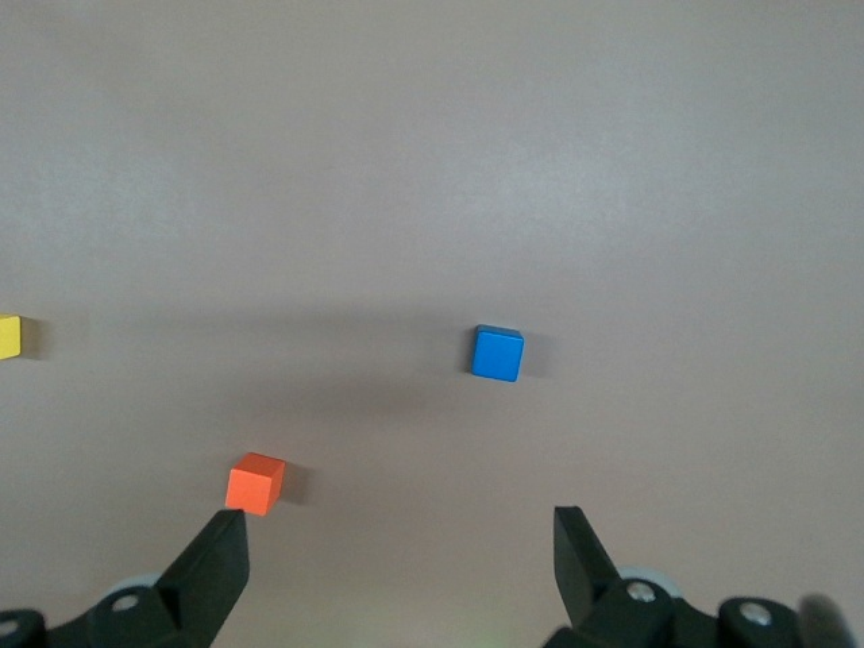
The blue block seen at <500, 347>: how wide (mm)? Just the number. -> 51
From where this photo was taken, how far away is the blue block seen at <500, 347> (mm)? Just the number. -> 562
